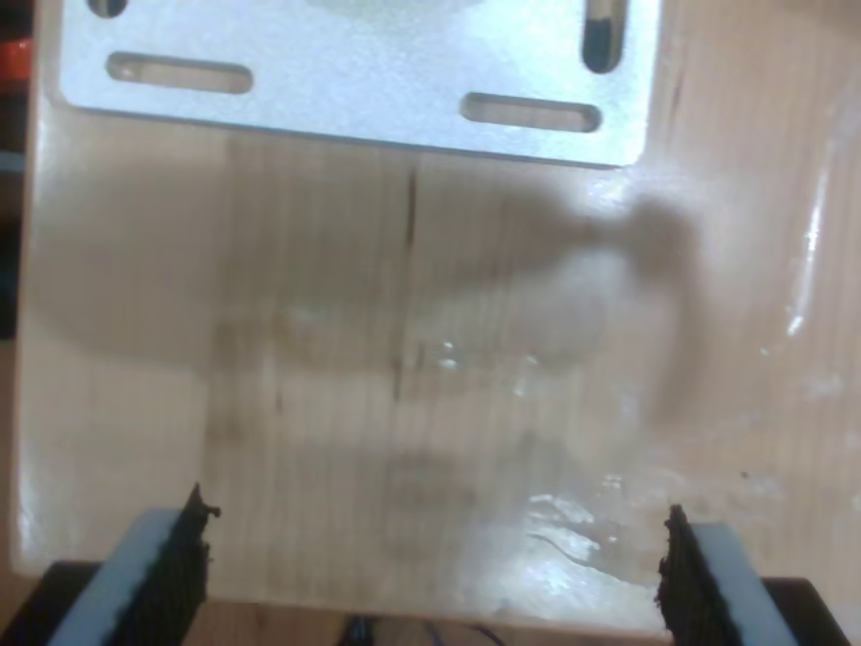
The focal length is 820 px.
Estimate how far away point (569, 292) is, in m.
0.199
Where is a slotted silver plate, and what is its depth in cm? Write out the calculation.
Position in the image: (371, 70)
Edges: (61, 82), (651, 82)
Apparent size = 651 - 61 = 590 px
Real size: about 13.3 cm
Distance from the camera = focal length * real size / apparent size = 820 * 13.3 / 590 = 18.5 cm
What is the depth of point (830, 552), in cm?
21.0
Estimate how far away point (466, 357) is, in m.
0.201
